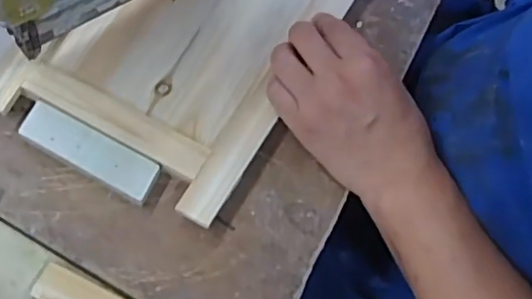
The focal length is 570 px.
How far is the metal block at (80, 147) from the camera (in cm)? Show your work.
Opposite edges: (25, 116), (152, 187)
Real size ~ 11.1 cm
Size in pixels = sqrt((152 - 25)**2 + (187 - 116)**2) = 145 px
Depth = focal length * real size / size in pixels = 570 * 11.1 / 145 = 43.6 cm
